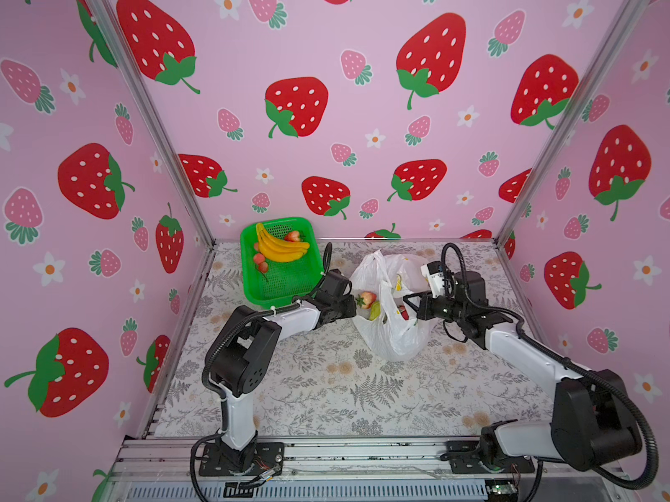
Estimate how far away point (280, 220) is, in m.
1.175
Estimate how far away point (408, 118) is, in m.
0.913
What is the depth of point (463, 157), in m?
1.020
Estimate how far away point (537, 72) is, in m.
0.818
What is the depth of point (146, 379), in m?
0.873
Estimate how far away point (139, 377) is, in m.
0.860
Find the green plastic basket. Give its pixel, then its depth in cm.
(280, 262), 114.6 cm
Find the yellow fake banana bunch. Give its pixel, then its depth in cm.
(274, 248), 116.7 cm
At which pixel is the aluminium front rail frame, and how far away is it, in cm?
(150, 469), 74.3 cm
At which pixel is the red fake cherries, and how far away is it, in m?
(261, 266), 1.121 m
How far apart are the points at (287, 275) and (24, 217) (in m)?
0.698
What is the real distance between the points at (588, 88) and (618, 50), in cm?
8.7
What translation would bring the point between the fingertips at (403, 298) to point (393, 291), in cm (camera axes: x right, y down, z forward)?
-2.2, -1.7, 3.3
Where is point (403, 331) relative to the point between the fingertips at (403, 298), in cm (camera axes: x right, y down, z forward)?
-0.8, 8.9, -3.3
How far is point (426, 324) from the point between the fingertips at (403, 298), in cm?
10.1
